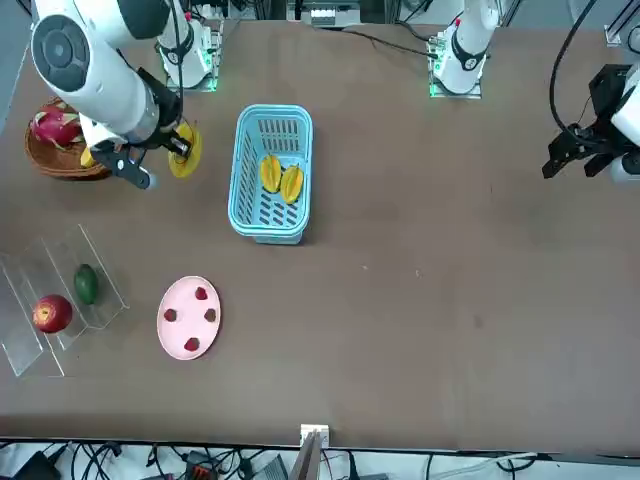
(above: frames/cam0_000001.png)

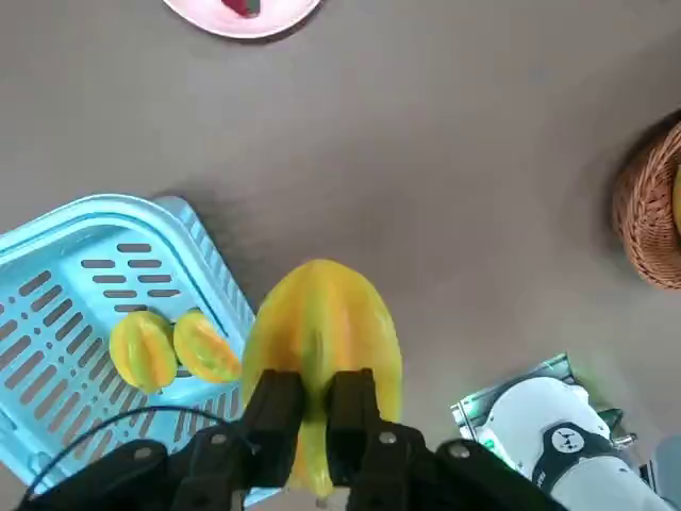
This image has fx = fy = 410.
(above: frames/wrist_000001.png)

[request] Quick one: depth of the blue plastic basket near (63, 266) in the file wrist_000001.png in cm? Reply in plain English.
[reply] 46.3 centimetres or so.
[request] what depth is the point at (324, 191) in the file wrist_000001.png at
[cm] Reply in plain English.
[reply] Around 48.6 centimetres.
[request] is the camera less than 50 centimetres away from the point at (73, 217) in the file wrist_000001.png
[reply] Yes
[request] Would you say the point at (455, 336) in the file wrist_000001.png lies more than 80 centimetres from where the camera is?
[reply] No
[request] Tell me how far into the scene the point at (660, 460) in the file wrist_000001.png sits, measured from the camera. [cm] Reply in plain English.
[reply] Close to 76.5 centimetres.
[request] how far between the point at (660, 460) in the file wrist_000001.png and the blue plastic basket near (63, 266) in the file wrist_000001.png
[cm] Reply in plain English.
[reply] approx 102.7 centimetres
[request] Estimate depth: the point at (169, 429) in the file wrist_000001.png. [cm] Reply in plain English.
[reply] Depth: 50.9 centimetres.
